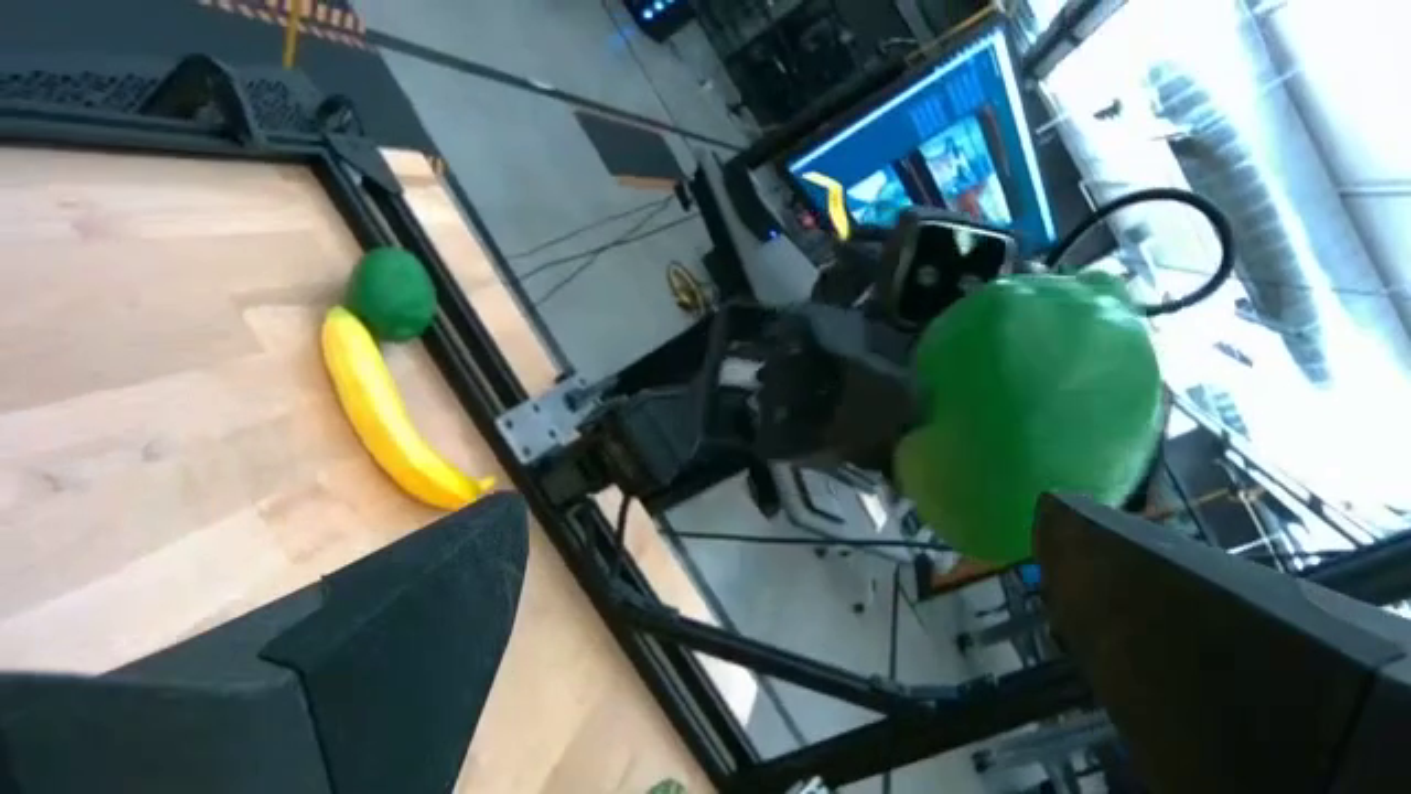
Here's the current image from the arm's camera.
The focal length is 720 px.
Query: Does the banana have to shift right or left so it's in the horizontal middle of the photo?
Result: right
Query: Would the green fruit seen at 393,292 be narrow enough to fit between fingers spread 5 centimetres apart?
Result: nope
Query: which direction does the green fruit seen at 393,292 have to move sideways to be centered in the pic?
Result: right
